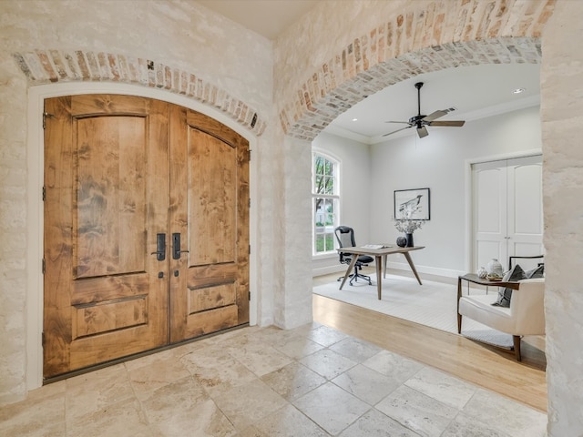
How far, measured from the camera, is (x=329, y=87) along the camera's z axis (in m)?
2.59

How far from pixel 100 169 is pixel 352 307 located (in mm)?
3429

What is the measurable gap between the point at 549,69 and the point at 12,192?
3320 millimetres

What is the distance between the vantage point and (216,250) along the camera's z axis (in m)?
2.94

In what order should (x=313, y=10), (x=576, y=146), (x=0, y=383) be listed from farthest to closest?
(x=313, y=10) → (x=0, y=383) → (x=576, y=146)

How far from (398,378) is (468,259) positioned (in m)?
4.49

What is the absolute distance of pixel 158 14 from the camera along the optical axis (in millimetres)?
2496

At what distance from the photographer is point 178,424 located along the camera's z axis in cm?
170

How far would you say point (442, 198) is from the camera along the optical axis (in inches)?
240

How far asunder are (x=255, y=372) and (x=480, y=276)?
2.60 meters

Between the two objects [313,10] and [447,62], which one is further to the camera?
[313,10]

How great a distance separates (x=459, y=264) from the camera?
5.84 meters

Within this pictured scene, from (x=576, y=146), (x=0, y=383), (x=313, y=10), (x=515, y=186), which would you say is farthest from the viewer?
(x=515, y=186)

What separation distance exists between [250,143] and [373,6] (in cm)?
169

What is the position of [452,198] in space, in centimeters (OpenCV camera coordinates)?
(343, -42, 593)

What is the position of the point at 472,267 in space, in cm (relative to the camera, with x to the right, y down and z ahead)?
(372, 100, 571)

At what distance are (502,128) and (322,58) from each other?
452cm

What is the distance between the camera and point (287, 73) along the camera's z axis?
308 centimetres

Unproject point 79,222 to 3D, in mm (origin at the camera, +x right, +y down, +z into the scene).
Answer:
(-1712, 33, 2244)

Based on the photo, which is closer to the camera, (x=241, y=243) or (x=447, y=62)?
(x=447, y=62)

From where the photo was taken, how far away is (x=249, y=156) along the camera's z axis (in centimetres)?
316

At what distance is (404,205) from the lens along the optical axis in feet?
22.1

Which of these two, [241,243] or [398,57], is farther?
[241,243]
